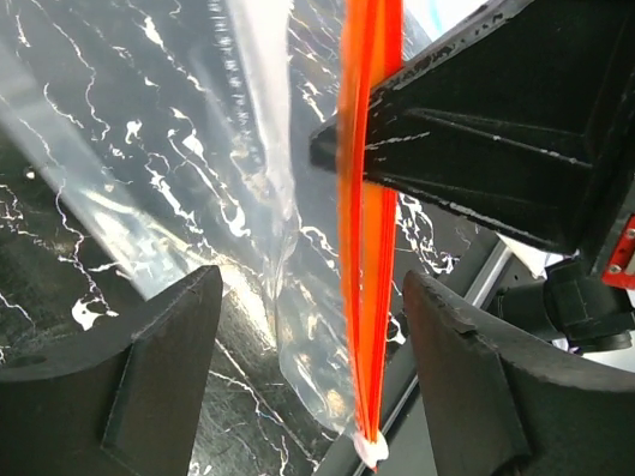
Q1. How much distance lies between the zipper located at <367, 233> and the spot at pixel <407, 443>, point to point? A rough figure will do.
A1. 32 centimetres

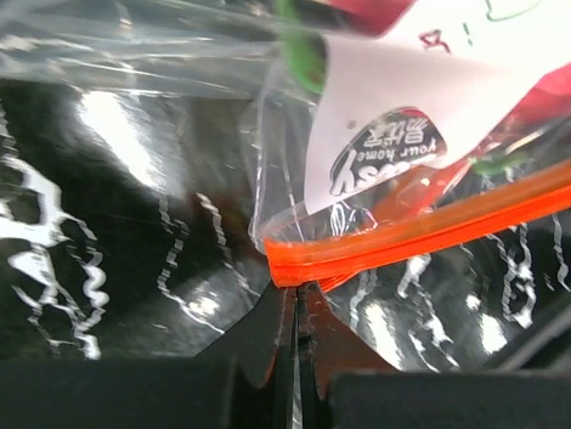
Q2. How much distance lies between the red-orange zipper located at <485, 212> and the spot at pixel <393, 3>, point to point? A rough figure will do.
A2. 7 centimetres

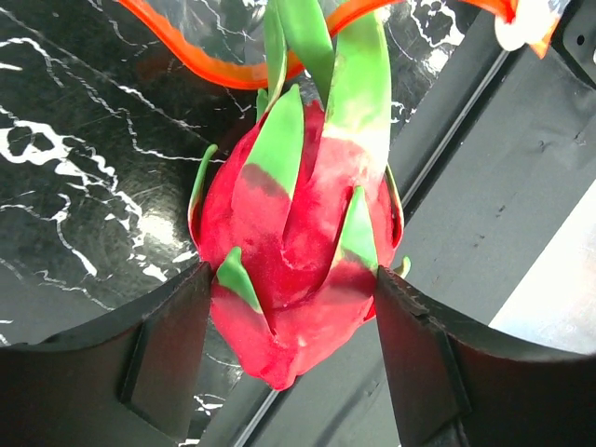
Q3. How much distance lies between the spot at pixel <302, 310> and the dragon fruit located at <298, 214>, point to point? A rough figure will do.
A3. 4 centimetres

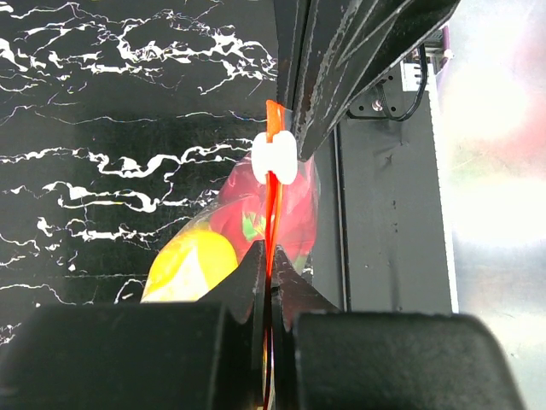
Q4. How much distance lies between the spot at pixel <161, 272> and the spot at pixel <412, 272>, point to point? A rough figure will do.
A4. 29 centimetres

